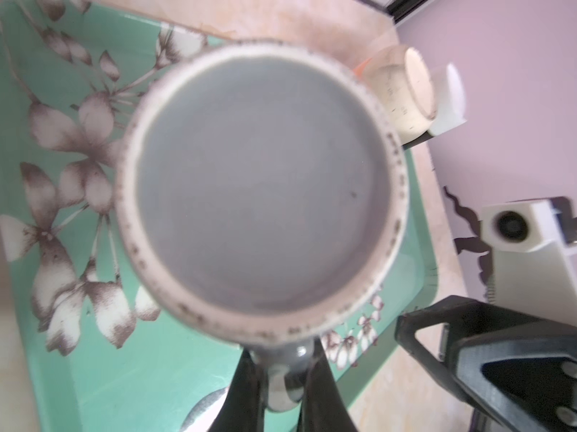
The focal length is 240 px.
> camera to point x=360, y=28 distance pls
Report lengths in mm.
382 millimeters
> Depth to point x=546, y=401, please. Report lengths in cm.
14.5 centimeters
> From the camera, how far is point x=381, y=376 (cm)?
29.9 centimeters
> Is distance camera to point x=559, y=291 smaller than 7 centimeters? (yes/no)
No
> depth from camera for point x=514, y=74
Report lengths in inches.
17.7 inches
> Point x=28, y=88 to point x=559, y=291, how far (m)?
0.334 meters
